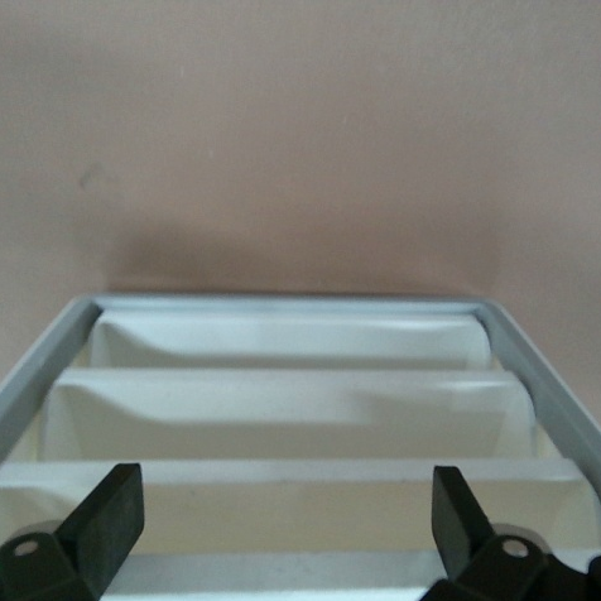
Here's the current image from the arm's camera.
### Is the smooth cream drawer seen at (291, 410) within a radius of 17 centimeters around the gripper fingertips?
Yes.

